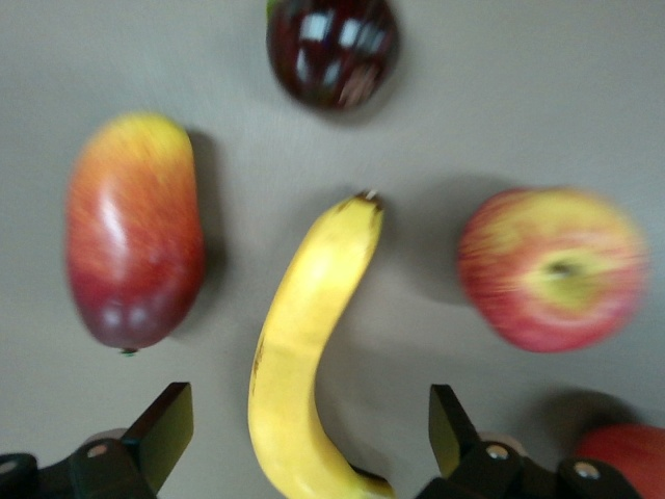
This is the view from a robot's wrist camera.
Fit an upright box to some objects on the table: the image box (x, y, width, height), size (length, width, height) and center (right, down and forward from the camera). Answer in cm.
1. red yellow apple: [457, 187, 191, 165]; [6.7, 6.6, 6.6]; [9.4, 0.4, 18.8] cm
2. red yellow apple: [65, 113, 140, 237]; [11.5, 5.7, 5.5]; [-9.5, -0.9, 21.1] cm

